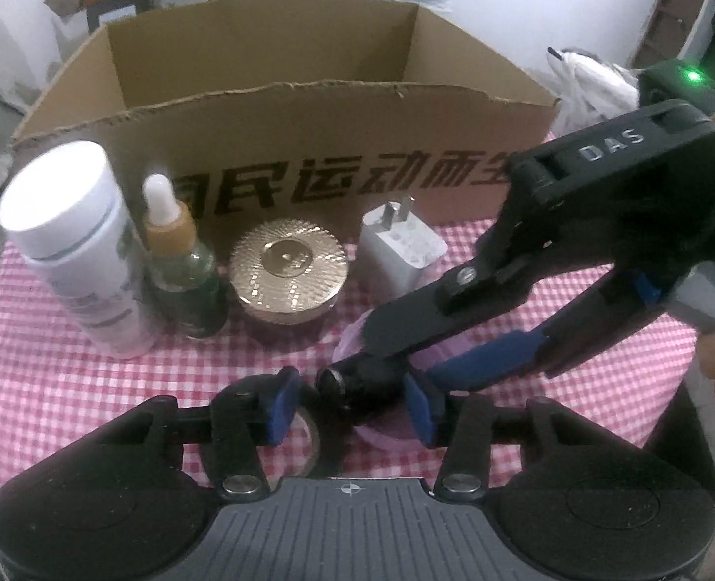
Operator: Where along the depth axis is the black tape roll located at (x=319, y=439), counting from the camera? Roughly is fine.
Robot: approximately 15 centimetres
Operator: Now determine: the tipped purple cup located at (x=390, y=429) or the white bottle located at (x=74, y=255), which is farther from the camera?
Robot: the tipped purple cup
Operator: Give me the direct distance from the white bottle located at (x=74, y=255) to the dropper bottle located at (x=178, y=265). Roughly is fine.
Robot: approximately 5 centimetres
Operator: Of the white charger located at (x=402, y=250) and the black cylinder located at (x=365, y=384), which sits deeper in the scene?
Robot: the white charger
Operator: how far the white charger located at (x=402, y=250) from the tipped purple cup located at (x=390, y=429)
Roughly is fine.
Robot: approximately 8 centimetres
